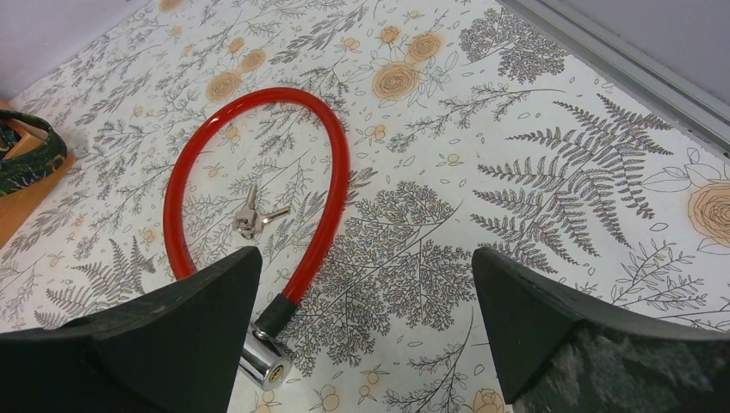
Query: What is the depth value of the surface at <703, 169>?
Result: 9 inches.
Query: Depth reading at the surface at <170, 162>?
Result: 14 inches.
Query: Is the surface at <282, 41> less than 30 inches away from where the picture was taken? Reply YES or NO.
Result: YES.
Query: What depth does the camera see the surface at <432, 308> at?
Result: 9 inches.
